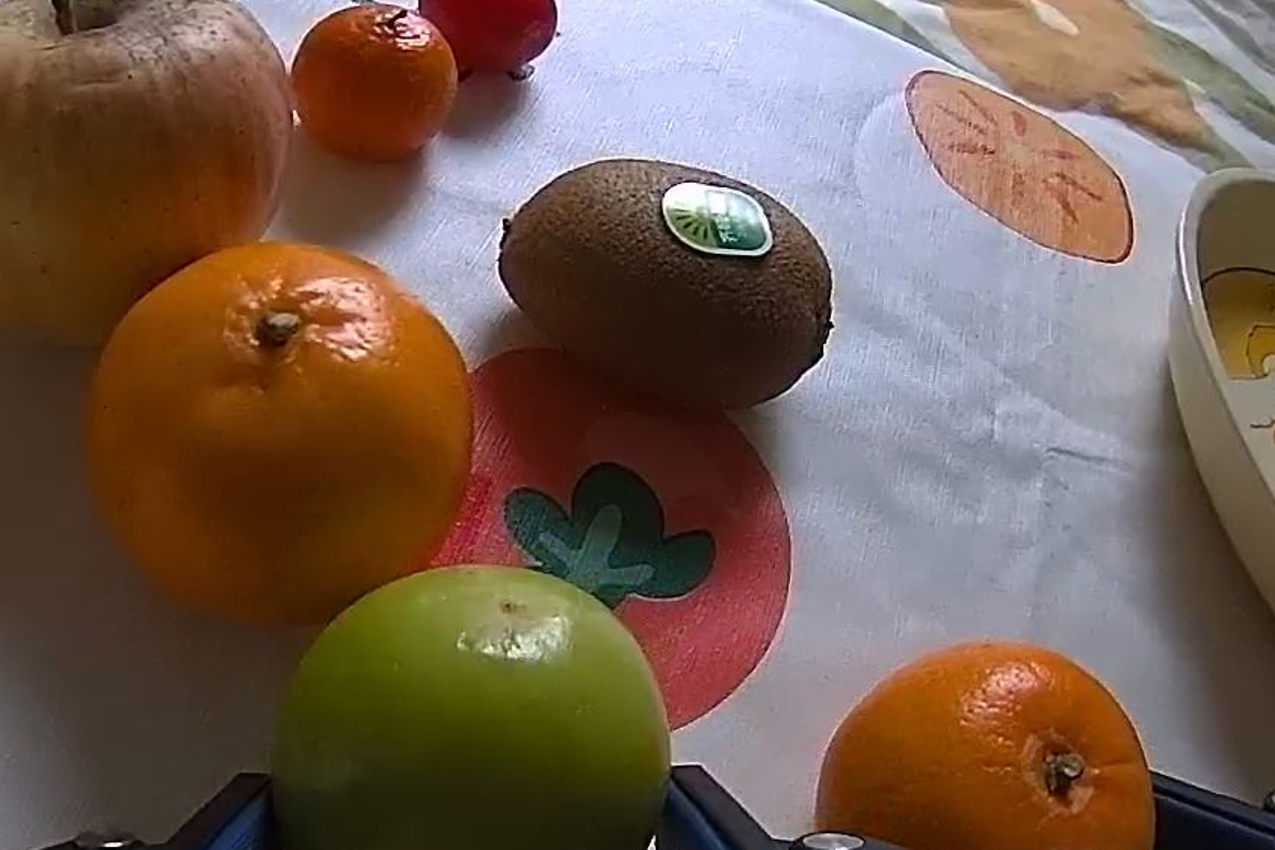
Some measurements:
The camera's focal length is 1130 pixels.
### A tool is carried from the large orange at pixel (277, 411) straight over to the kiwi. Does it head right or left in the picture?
right

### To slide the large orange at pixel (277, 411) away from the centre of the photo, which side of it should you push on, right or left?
right

